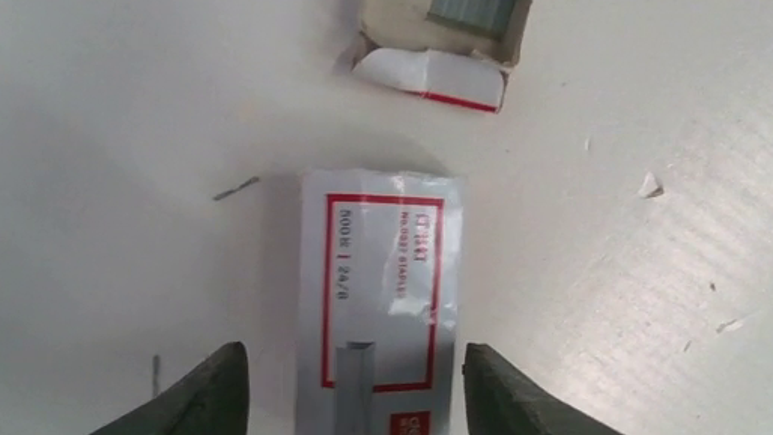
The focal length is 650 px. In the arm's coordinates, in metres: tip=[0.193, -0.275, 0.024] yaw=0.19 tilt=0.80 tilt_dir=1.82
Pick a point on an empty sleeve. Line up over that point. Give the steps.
Empty sleeve: pixel (376, 316)
Going straight down, the gripper lands at: (355, 359)
Error right in the picture ≈ 0.005 m
Error up in the picture ≈ 0.010 m
Picture right, in the arm's axes = (cos(yaw), sin(yaw)) = (cos(0.19), sin(0.19)) = (0.982, 0.189)
Picture up, in the arm's axes = (-sin(yaw), cos(yaw)) = (-0.189, 0.982)
Move = error right × picture right + error up × picture up = 0.005 × (0.982, 0.189) + 0.010 × (-0.189, 0.982) = (0.003, 0.011) m
Goal = tip + move = (0.193, -0.275) + (0.003, 0.011) = (0.196, -0.264) m
Distance to move = √(0.003² + 0.011²) = 0.011 m
Already lined up (within 0.02 m)? 0.011 < 0.02, so yes
